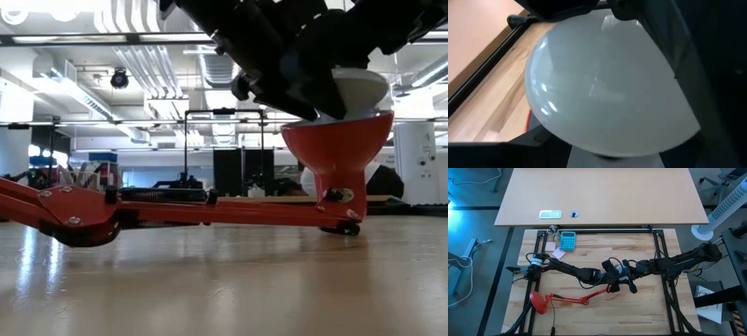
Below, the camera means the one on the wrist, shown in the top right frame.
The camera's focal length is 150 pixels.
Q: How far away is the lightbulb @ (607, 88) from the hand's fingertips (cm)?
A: ~5 centimetres.
